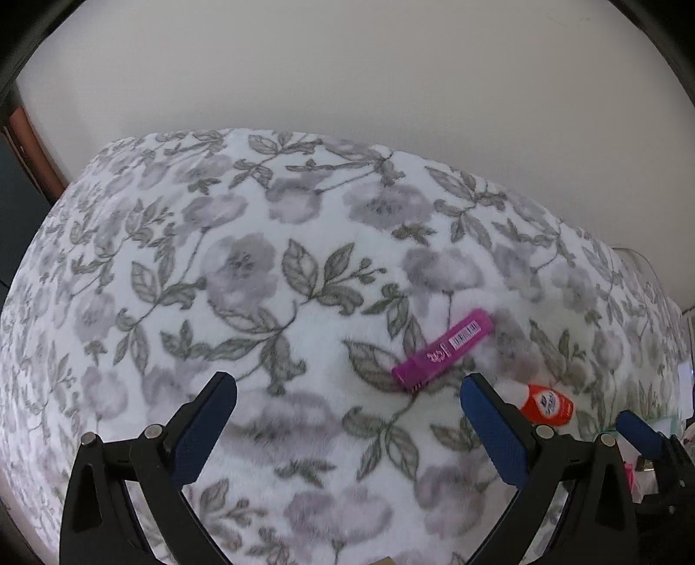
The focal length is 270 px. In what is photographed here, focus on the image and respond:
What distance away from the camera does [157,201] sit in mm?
226

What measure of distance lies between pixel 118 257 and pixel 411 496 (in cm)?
32.7

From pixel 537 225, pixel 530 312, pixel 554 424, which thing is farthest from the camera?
pixel 537 225

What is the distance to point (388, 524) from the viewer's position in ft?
0.403

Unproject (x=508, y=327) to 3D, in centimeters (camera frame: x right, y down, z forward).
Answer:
(12.6, 2.2, 17.9)

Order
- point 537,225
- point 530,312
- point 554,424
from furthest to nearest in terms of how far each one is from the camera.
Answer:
point 537,225 > point 530,312 > point 554,424

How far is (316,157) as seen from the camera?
0.820 ft

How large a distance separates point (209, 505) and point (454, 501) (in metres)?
0.163

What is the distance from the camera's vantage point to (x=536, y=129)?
0.618 ft

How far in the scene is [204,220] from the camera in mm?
214

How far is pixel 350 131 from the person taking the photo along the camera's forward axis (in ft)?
0.894

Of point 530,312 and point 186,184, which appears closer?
point 530,312

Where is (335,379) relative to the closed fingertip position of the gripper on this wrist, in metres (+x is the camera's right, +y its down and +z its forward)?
(-0.006, 0.016, 0.032)

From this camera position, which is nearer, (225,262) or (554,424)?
(554,424)

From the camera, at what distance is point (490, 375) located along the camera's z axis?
0.164 meters

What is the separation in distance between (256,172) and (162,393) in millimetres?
221

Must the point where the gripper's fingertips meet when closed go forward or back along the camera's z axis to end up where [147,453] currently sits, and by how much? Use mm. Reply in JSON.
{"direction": "back", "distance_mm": 80}

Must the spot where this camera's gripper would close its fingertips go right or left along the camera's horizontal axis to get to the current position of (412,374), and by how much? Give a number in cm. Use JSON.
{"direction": "right", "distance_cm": 4.1}

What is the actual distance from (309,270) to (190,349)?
0.349ft

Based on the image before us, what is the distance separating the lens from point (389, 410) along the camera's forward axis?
0.155 metres

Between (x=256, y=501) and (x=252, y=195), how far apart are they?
0.814ft

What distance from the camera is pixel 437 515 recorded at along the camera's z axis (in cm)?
12.4

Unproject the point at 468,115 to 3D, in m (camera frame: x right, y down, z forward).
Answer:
(0.130, -0.194, 0.212)

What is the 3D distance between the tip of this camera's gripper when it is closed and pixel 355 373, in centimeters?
3.7

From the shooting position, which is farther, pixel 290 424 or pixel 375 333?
pixel 375 333

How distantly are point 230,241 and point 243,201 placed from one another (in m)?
0.046

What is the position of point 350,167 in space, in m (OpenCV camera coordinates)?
(0.004, -0.130, 0.242)
